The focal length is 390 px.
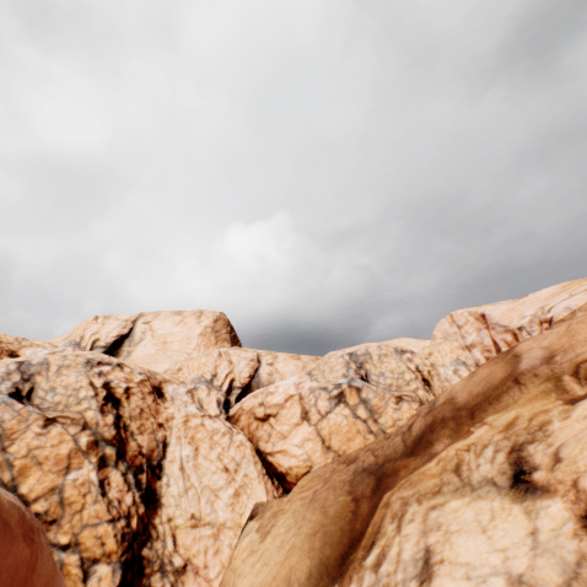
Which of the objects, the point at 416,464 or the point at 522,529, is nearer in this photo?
the point at 522,529

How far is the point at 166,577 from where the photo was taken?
73.1ft

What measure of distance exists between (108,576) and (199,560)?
5896 millimetres

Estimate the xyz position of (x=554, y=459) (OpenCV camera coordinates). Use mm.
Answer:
(3051, 1991, 4702)

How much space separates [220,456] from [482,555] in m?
29.8

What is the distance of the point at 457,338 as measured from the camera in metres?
52.8

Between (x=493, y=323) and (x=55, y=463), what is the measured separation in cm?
4407

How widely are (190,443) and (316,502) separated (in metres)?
26.0

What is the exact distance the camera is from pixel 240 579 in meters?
5.79

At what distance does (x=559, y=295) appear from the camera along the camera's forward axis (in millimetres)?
41564

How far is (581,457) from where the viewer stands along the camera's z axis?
154 inches

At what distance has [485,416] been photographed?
23.6ft

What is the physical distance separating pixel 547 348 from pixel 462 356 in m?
47.2

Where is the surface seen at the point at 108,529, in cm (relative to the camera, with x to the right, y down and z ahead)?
(-1083, 1389, 2121)

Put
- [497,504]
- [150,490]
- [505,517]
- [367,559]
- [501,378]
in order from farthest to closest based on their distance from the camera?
[150,490] > [501,378] > [367,559] > [497,504] > [505,517]

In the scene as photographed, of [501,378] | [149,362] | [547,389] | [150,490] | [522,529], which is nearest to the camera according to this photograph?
[522,529]

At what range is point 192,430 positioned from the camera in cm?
3074

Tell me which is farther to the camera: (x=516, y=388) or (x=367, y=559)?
(x=516, y=388)

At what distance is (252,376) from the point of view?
3959cm

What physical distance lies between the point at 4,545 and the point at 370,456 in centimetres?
691

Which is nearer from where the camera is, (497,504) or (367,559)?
(497,504)

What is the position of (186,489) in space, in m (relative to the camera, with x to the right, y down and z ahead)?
(-7.91, 14.43, 27.15)

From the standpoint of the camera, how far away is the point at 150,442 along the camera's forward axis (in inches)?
1092
